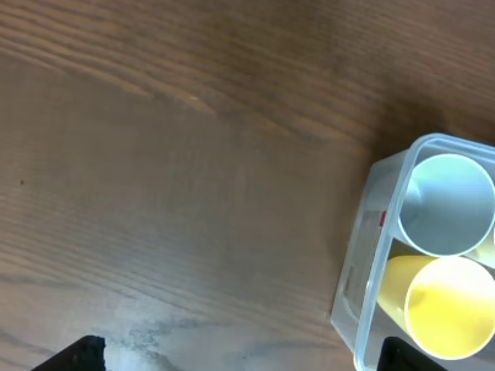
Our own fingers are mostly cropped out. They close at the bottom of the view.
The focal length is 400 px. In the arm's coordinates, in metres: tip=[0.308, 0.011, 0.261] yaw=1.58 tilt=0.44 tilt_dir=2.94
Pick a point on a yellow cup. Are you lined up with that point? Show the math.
Yellow cup: at (438, 298)
Spot straight below the gripper: (206, 246)
Error right in the picture ≈ 0.189 m
Error up in the picture ≈ -0.037 m
Picture right, in the arm's axes = (cos(yaw), sin(yaw)) = (cos(1.58), sin(1.58)) = (-0.009, 1.000)
Picture up, in the arm's axes = (-sin(yaw), cos(yaw)) = (-1.000, -0.009)
Move = error right * picture right + error up * picture up = 0.189 * (-0.009, 1.000) + (-0.037) * (-1.000, -0.009) = (0.035, 0.189) m
Goal = tip + move = (0.308, 0.011) + (0.035, 0.189) = (0.343, 0.200) m
Distance to move = sqrt(0.035^2 + 0.189^2) = 0.192 m
Lined up (within 0.02 m)? 0.192 >= 0.02, so no
